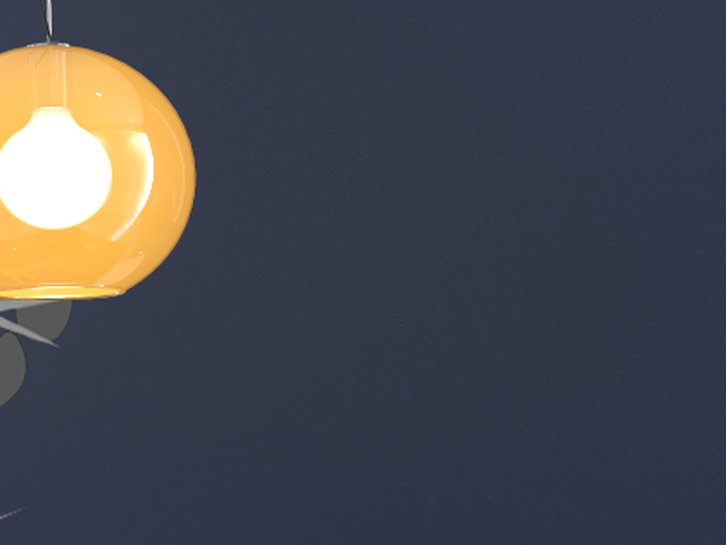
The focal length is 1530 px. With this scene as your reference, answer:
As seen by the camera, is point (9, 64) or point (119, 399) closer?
point (9, 64)

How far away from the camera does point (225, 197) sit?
11.7 feet

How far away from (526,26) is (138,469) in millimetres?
1354

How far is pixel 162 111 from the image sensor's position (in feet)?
6.07

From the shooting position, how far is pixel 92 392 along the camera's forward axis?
3694mm

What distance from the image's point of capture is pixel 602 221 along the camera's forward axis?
3184 millimetres

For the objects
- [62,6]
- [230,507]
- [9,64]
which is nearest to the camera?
[9,64]

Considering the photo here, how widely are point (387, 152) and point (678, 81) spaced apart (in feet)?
2.08

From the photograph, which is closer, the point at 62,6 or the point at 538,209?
the point at 538,209

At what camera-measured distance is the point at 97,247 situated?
5.86 feet

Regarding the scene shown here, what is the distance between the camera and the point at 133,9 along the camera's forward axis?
372 centimetres

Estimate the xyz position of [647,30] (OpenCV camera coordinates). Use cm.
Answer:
(56, -48, 318)

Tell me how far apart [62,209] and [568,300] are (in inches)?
64.9

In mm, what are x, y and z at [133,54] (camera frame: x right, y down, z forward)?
(-556, -529, 3713)

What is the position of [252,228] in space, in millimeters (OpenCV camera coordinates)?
(-255, -101, 3532)

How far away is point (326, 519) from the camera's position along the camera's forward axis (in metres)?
3.40

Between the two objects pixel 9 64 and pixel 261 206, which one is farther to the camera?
pixel 261 206

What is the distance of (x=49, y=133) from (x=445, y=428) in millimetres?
1713

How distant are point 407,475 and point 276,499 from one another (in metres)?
0.33

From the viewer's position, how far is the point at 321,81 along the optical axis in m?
3.48

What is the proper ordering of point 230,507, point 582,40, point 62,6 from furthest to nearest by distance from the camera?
point 62,6 → point 230,507 → point 582,40

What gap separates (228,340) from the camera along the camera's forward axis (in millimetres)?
3540

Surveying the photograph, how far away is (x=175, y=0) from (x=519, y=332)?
1.17m
